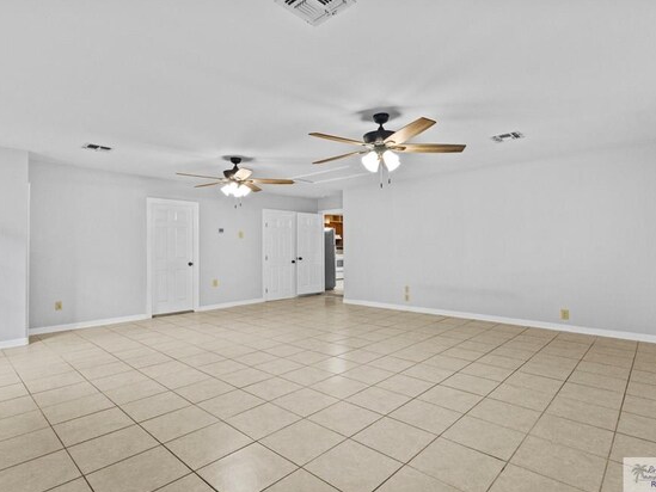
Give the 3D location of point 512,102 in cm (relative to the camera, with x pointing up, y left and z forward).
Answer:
(126, -161, 317)

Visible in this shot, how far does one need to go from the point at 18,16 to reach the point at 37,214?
4037 millimetres

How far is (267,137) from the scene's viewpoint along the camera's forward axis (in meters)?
4.12

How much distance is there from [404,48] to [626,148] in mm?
3960

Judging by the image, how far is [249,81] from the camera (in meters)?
2.77

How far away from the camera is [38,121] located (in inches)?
140

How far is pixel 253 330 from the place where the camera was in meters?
5.32

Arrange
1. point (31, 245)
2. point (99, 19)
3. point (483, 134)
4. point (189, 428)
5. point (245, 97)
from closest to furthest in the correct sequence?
point (99, 19) < point (189, 428) < point (245, 97) < point (483, 134) < point (31, 245)

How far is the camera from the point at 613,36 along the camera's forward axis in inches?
86.1

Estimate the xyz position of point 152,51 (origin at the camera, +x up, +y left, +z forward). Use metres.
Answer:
(1.25, 1.13, 2.34)

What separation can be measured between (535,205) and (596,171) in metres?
0.82

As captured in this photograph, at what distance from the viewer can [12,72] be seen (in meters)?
2.61

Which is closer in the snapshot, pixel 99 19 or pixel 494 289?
pixel 99 19

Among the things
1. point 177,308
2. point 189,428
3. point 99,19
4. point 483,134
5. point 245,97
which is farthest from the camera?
point 177,308

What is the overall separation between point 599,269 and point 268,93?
15.4 ft

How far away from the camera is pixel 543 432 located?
91.9 inches

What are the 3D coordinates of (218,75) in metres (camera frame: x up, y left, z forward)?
(1.26, 0.81, 2.68)

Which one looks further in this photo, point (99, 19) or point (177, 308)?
point (177, 308)

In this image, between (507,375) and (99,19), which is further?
(507,375)

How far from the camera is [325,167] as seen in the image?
565cm

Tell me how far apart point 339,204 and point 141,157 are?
4680 millimetres

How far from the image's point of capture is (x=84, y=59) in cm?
244

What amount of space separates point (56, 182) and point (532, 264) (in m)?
7.02
